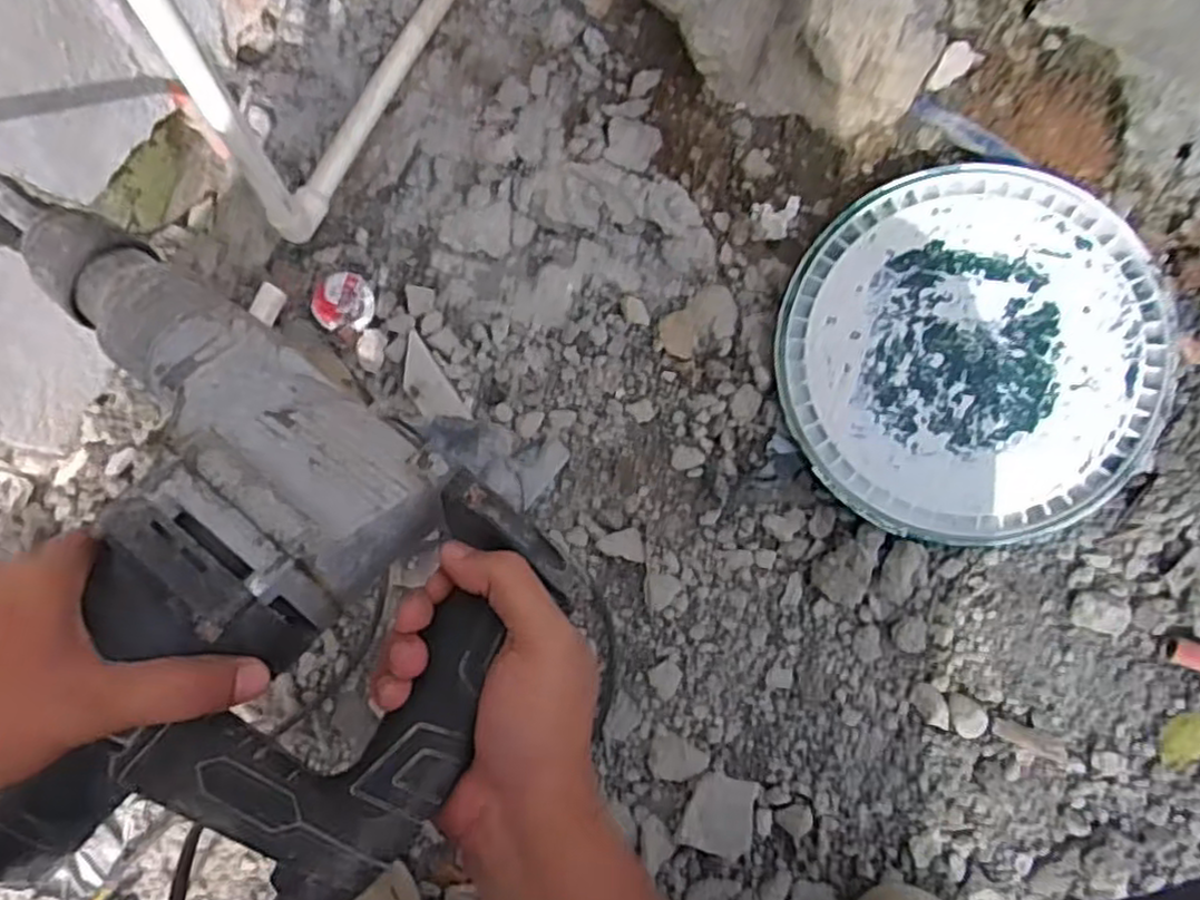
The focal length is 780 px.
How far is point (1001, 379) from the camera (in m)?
0.614
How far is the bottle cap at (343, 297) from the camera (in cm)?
68.7
